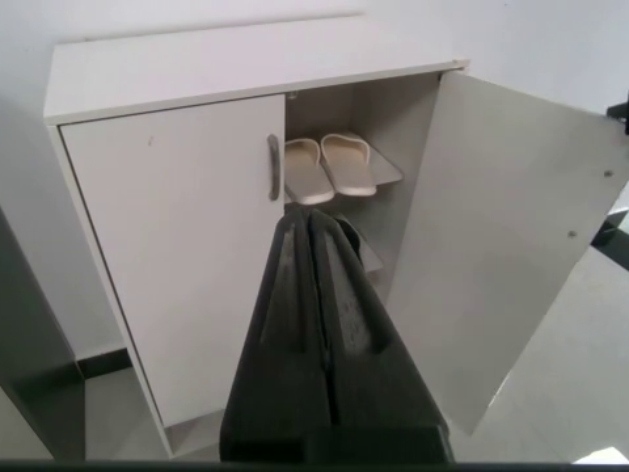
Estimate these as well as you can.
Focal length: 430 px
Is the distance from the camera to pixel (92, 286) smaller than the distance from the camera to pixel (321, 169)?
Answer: No
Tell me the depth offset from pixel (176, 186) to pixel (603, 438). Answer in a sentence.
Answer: The range offset of pixel (603, 438) beyond pixel (176, 186) is 50.2 cm.
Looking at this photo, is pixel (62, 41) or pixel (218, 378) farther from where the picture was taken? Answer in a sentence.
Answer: Comparing pixel (218, 378) and pixel (62, 41), the more distant object is pixel (218, 378).
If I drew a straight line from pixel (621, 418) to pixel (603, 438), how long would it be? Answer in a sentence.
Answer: The distance of pixel (621, 418) from pixel (603, 438) is about 7.1 cm.
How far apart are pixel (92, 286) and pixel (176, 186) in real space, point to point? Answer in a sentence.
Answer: The estimated distance from pixel (176, 186) to pixel (92, 286) is 47.4 cm.
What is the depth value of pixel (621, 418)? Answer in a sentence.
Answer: Pixel (621, 418) lies at roughly 101.0 cm from the camera.
